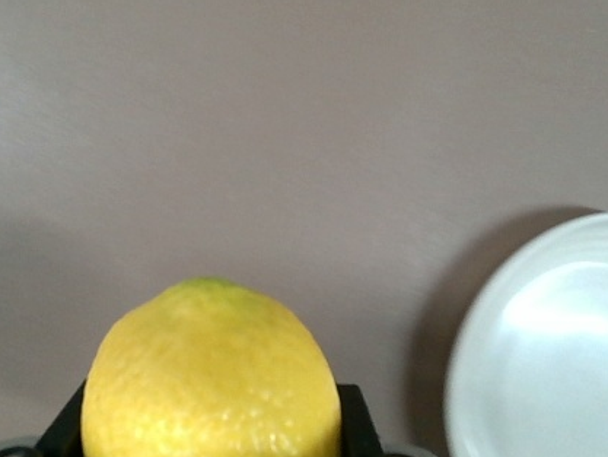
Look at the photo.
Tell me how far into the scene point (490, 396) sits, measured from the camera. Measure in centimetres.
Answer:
31.2cm
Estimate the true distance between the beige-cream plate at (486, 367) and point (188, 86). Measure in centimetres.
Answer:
21.4cm
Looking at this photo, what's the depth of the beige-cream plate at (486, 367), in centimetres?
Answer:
31.0cm
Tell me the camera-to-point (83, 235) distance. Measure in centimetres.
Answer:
27.3cm
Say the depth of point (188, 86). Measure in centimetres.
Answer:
28.2cm
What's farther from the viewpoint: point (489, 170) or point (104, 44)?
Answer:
Point (489, 170)
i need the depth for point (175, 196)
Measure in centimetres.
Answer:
28.2cm
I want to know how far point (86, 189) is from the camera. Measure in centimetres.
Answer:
27.2cm
